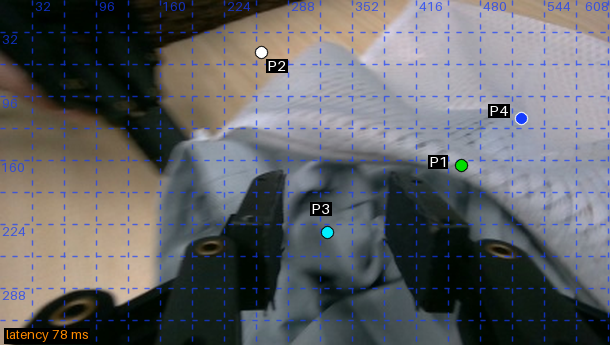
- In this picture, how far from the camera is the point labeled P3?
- roughly 15.2 cm
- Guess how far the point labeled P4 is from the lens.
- roughly 23.7 cm
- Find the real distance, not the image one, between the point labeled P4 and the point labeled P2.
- roughly 22.4 cm
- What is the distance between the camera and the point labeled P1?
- roughly 13.1 cm
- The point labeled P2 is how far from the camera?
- roughly 28.9 cm
